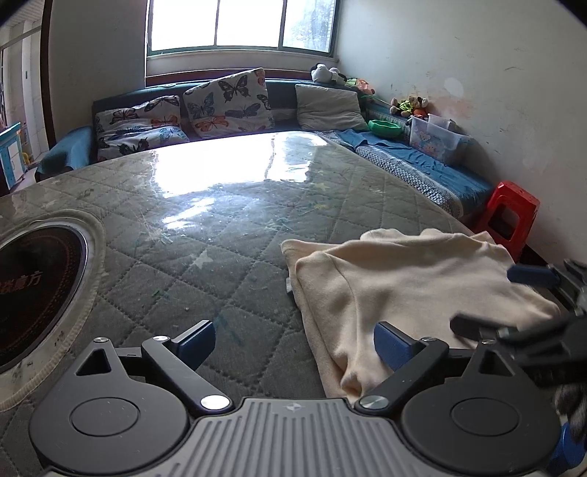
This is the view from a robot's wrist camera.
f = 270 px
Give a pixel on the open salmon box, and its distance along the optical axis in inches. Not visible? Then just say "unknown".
unknown
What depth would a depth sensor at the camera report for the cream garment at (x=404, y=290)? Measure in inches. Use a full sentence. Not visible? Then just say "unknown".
Measured from the camera, the cream garment at (x=404, y=290) is 7.7 inches away.
